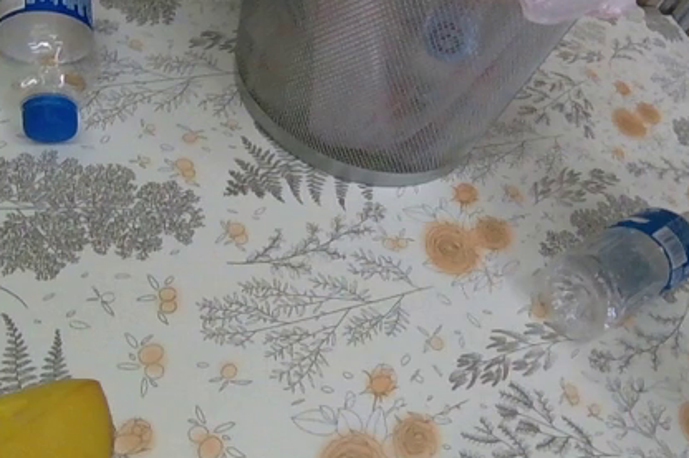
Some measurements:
Q: How far from the camera would you say the bottle at pixel (x=602, y=280) is? Answer in inches. Round it.
A: 18
Q: Does the end effector need a leftward or rightward shift to align with the bottle at pixel (x=602, y=280)?
A: right
